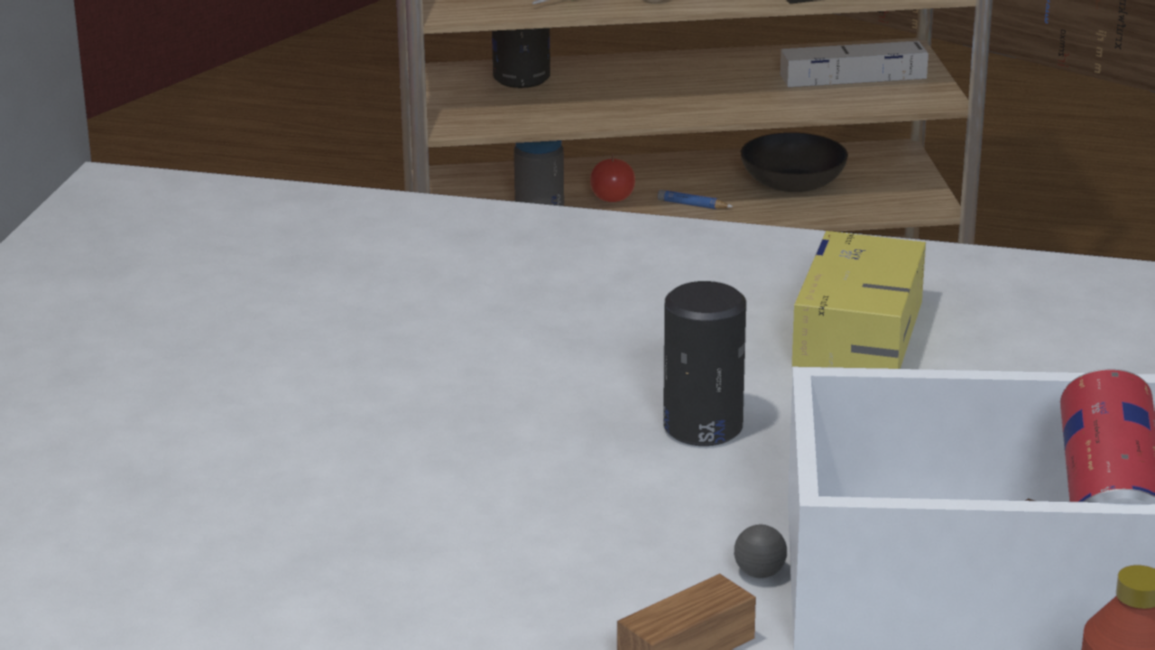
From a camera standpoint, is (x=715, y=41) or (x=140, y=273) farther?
(x=715, y=41)

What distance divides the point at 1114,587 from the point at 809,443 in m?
0.235

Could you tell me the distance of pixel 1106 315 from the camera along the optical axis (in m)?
2.158

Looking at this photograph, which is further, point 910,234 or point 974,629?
point 910,234

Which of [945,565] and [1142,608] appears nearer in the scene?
[1142,608]

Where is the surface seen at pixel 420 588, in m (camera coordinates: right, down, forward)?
(-0.116, 0.195, 1.777)

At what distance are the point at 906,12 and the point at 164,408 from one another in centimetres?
278.9

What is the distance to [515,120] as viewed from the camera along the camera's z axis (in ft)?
9.888

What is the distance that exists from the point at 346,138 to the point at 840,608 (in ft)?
8.403

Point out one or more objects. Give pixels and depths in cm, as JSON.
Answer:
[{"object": "block", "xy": [693, 619], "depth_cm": 167.1}]

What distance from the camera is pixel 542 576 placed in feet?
5.870

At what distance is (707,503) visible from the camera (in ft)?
6.165

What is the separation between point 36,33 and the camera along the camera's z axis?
92.06 inches

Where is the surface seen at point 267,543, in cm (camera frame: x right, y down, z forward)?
(-23.7, 16.6, 183.3)

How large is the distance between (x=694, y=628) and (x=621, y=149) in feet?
8.071

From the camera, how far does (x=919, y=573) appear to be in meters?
1.668

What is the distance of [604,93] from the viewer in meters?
3.092

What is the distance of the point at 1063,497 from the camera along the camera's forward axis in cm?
185.0
